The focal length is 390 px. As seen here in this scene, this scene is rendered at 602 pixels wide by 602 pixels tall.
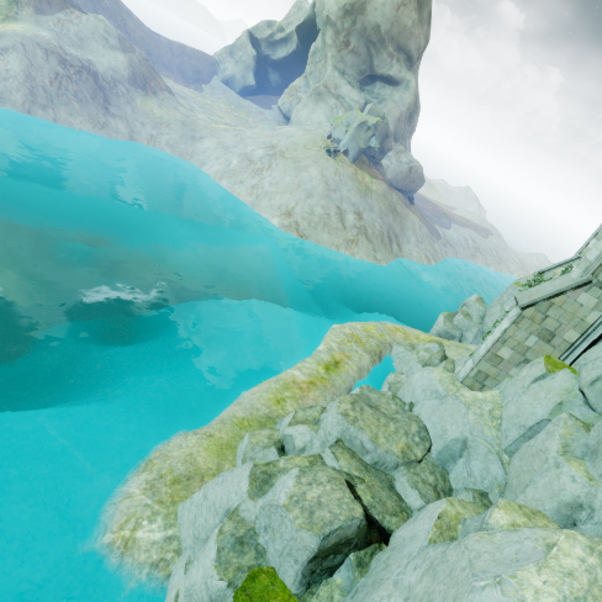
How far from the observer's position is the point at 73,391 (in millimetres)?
17010

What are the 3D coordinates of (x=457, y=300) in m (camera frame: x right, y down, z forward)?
(18.62, 0.03, 45.86)

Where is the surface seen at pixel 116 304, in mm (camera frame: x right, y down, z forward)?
(-11512, 295, 25627)

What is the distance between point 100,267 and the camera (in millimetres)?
28154

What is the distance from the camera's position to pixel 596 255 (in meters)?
11.6

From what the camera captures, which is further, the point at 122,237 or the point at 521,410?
the point at 122,237

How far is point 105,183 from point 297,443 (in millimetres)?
28351

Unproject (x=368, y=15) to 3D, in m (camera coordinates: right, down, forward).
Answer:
(7.73, -31.79, 46.13)

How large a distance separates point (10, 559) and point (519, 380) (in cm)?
1450

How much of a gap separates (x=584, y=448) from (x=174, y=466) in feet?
37.8

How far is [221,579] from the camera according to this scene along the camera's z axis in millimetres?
8185

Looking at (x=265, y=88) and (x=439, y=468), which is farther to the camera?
(x=265, y=88)

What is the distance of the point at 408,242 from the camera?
4733 centimetres

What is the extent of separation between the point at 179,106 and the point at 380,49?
2407 cm

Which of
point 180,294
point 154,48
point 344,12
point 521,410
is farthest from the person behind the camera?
point 154,48

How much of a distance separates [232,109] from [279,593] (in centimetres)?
6237

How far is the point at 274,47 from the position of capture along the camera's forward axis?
62.6 meters

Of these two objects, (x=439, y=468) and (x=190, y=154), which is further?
(x=190, y=154)

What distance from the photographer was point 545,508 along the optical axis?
8283 millimetres

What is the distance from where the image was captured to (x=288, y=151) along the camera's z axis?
40.3 m

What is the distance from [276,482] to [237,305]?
54.1 ft

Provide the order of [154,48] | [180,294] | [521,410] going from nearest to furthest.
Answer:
[521,410], [180,294], [154,48]

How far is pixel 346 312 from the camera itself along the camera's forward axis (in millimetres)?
31993
